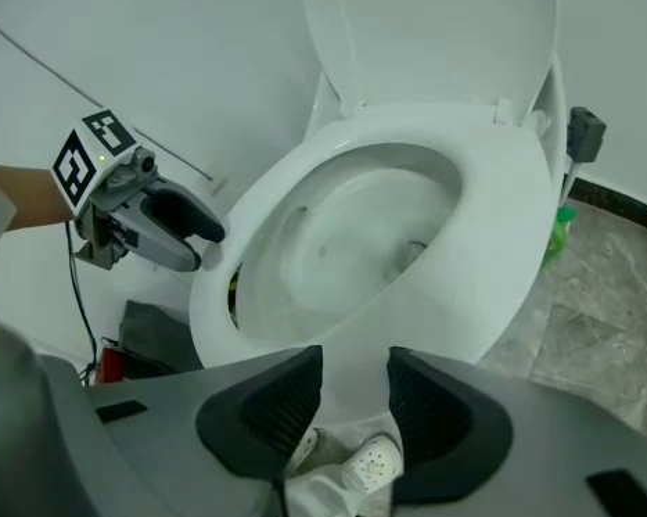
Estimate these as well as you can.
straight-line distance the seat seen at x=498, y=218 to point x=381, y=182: 25 centimeters
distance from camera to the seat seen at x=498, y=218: 15 centimeters
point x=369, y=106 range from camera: 31 centimeters
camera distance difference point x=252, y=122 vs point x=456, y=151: 51 centimeters
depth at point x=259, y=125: 72 centimeters
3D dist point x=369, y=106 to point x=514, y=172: 27 centimeters
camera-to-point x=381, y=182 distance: 37 centimeters
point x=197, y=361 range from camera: 66 centimeters
